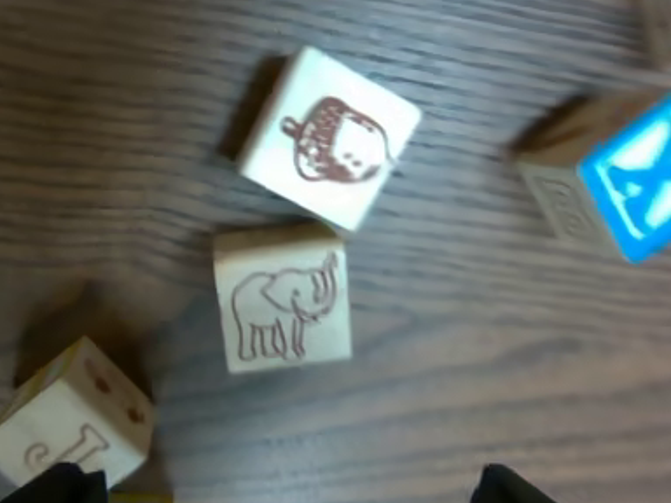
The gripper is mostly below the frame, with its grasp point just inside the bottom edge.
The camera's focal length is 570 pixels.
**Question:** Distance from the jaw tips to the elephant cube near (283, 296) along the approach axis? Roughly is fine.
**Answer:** 5 centimeters

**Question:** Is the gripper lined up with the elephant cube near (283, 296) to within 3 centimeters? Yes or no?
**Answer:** Yes

